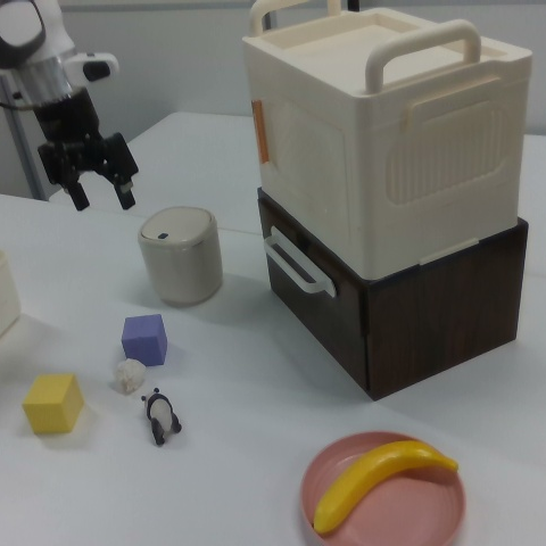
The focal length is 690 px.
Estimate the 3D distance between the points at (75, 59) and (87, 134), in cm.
9.5
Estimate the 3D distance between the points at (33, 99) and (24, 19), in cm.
11.3
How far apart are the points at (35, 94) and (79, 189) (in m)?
0.169
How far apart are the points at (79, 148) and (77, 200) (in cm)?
9.6
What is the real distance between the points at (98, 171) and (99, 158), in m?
0.017
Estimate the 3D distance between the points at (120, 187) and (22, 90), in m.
0.172
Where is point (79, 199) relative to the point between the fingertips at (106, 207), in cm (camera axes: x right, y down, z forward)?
-4.2, -1.3, 1.4
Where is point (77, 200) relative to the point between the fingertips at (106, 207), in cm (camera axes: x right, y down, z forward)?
-4.4, -1.1, 1.2
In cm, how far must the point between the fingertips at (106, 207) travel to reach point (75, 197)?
4.9
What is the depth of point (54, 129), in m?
0.892
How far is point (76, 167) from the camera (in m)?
0.951
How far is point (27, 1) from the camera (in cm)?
79.0
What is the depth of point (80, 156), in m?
0.922
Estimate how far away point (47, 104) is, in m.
0.883
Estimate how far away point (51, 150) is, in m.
0.967
